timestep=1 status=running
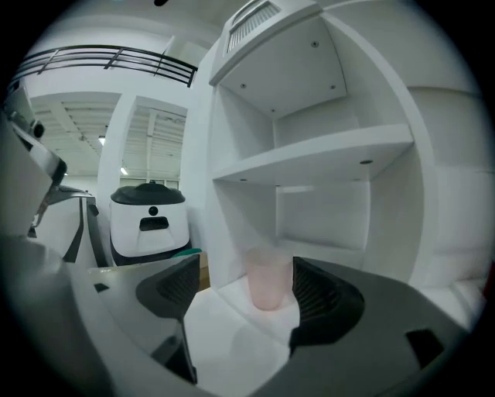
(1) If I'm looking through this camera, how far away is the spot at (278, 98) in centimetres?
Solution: 25.5
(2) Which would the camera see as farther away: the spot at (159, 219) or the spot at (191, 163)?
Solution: spot at (191, 163)
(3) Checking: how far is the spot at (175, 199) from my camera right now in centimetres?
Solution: 68.7
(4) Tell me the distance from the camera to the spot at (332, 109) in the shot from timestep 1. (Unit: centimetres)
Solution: 23.4
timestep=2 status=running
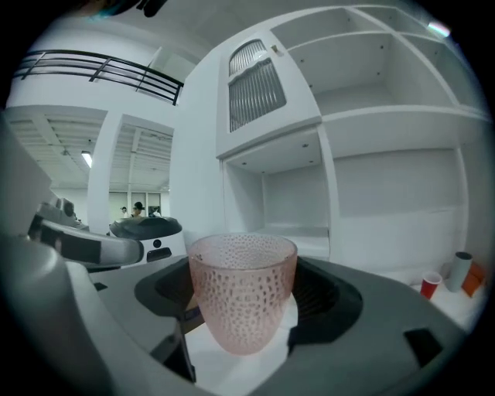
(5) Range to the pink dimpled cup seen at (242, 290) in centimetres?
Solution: 5.2
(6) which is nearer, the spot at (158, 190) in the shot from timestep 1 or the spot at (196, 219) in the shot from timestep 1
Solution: spot at (158, 190) in the shot from timestep 1
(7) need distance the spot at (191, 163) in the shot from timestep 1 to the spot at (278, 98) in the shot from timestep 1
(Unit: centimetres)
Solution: 100.8
